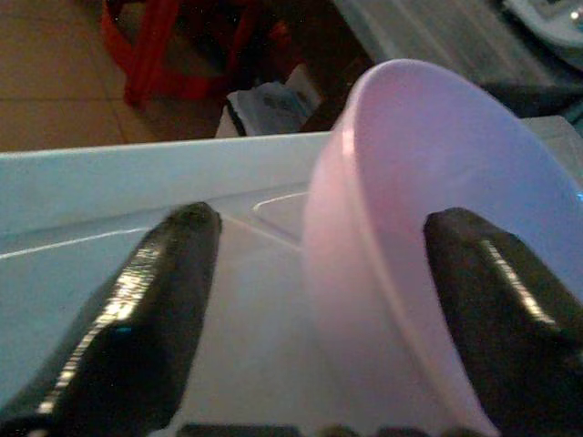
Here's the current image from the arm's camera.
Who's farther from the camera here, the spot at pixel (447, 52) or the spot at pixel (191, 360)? The spot at pixel (447, 52)
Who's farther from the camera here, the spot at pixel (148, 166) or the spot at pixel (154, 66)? The spot at pixel (154, 66)
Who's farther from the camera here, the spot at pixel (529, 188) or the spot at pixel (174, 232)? The spot at pixel (529, 188)
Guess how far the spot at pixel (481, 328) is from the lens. Approximately 2.8 in
